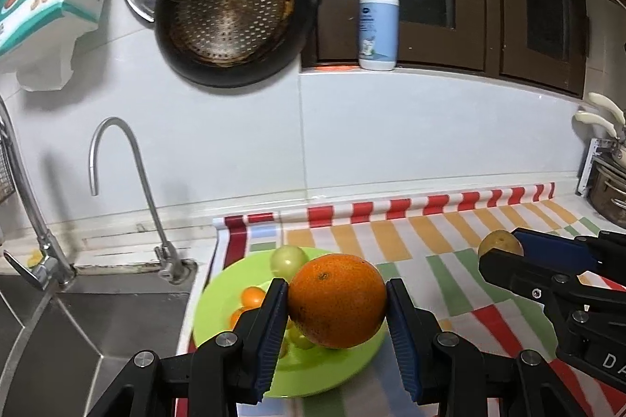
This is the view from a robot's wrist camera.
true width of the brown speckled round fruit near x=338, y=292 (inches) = 1.5
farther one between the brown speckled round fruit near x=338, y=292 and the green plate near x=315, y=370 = green plate
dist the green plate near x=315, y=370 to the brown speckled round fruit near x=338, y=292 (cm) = 18.5
